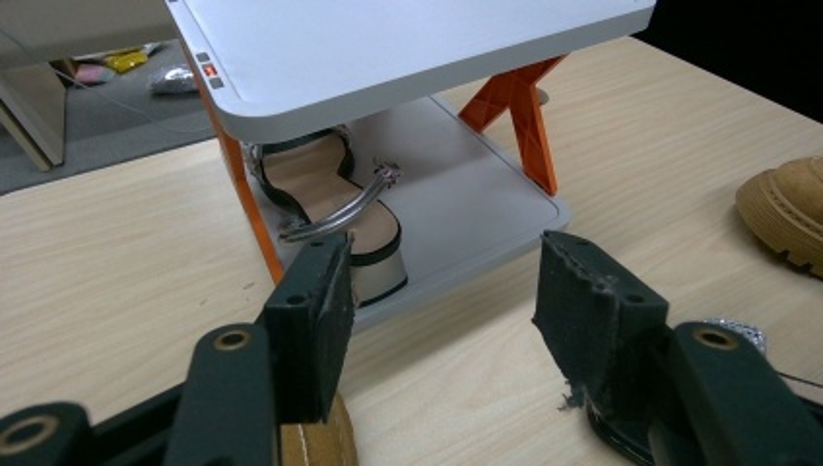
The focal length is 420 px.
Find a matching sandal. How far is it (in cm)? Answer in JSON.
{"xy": [301, 167], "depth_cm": 36.8}
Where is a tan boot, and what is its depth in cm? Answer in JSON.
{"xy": [781, 195], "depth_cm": 31.0}
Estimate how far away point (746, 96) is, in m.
0.504
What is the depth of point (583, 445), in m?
0.242
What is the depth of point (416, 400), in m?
0.258
